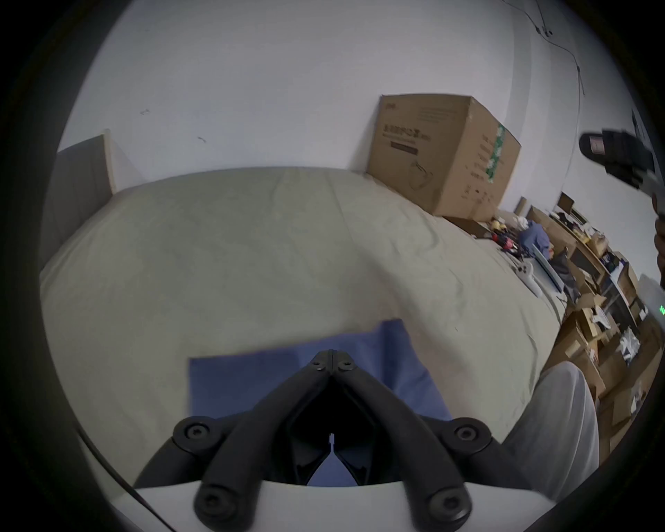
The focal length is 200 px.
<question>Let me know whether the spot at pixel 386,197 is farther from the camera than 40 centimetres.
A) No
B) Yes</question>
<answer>B)</answer>
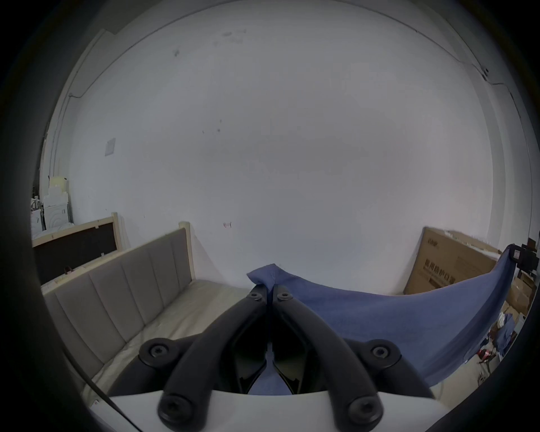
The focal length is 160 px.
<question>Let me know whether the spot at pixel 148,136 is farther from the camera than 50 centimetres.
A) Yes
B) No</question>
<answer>A)</answer>
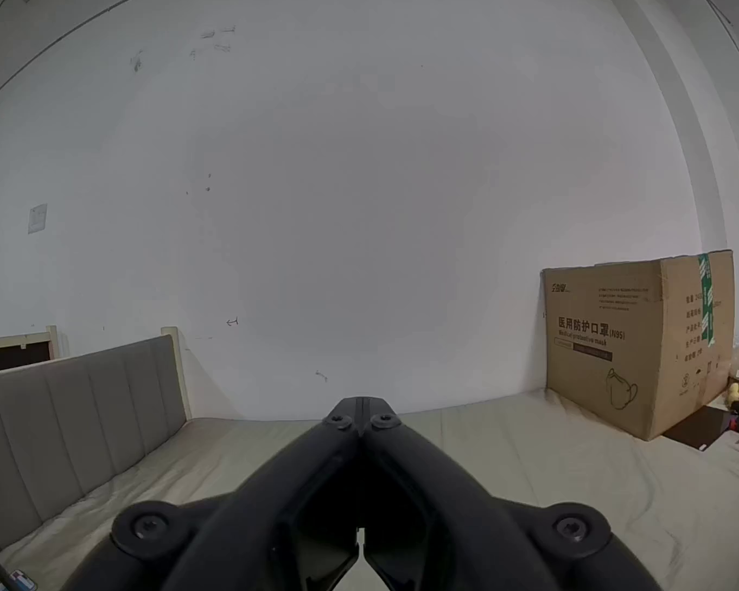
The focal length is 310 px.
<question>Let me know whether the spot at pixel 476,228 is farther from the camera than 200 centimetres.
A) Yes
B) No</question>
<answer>B)</answer>
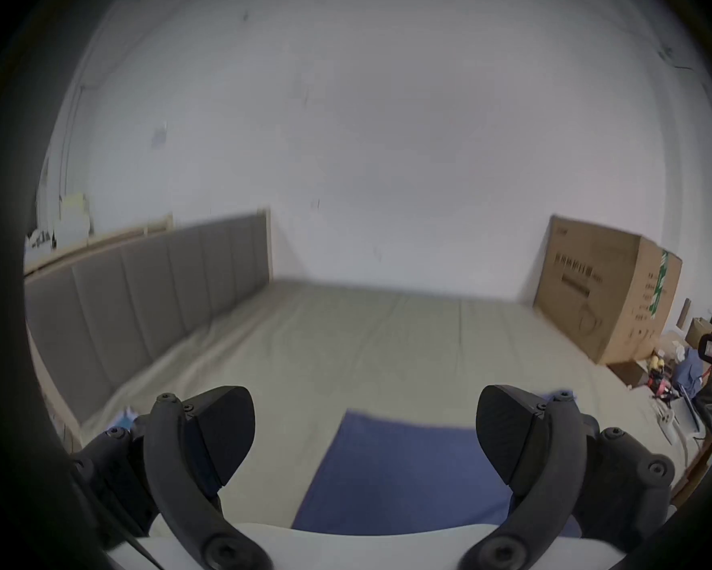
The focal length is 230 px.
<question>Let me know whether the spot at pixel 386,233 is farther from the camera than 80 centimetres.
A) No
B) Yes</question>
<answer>B)</answer>
